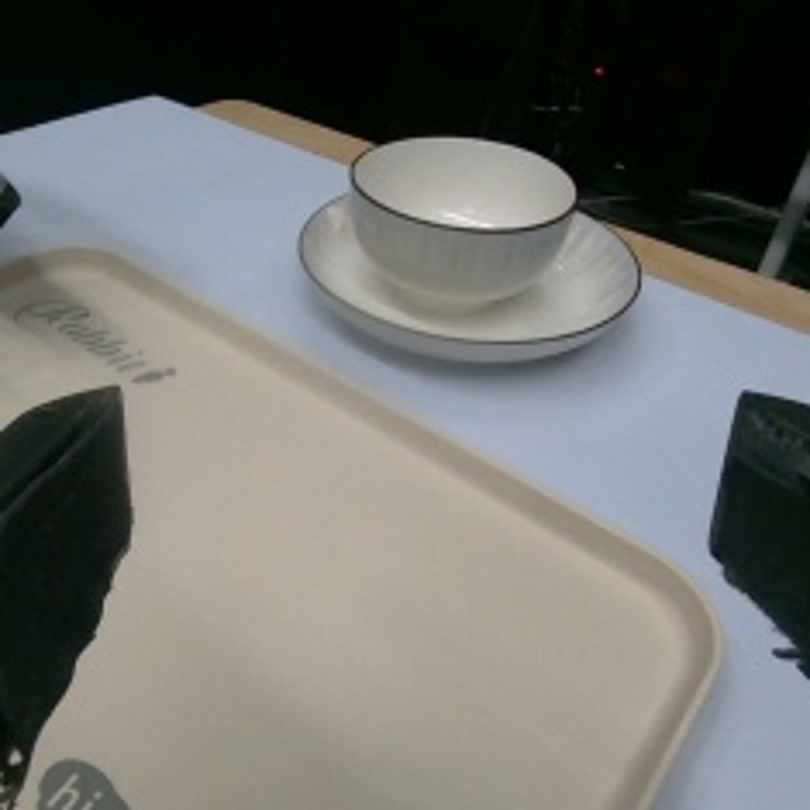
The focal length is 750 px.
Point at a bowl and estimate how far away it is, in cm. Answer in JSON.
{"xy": [463, 205], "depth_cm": 41.8}
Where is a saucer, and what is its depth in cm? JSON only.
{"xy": [604, 267], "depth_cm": 40.3}
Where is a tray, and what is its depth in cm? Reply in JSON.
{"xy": [391, 639], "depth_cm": 24.2}
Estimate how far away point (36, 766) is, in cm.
20.5
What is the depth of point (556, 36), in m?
1.873
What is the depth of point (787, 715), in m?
0.230
